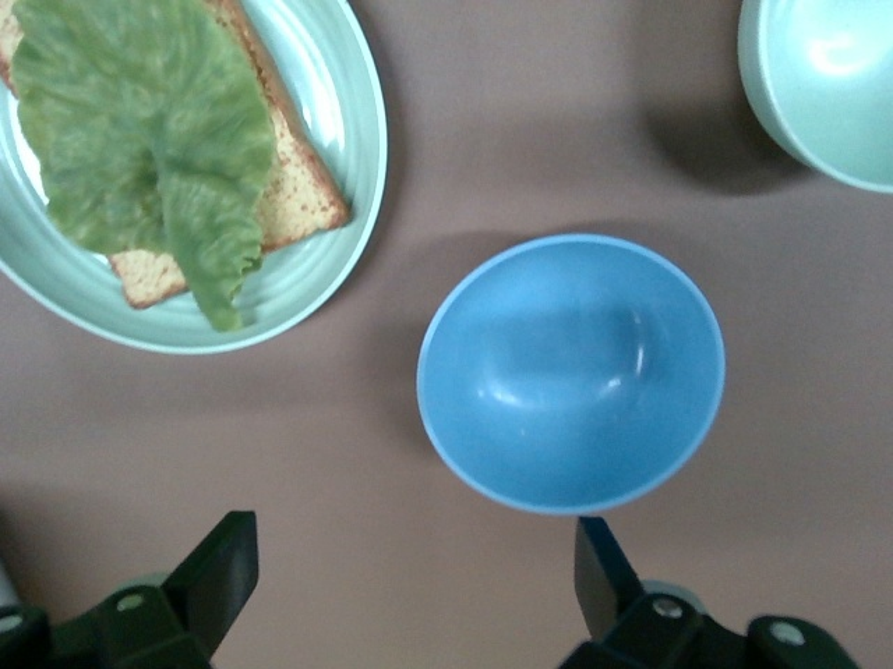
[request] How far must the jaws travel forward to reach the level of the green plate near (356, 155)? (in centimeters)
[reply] 9.8 centimeters
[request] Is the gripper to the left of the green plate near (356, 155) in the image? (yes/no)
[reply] no
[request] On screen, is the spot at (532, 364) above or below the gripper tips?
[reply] above
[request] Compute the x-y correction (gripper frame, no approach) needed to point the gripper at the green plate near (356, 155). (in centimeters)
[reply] left: 3.4 centimeters, up: 14.0 centimeters
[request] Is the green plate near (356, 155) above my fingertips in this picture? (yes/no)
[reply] yes
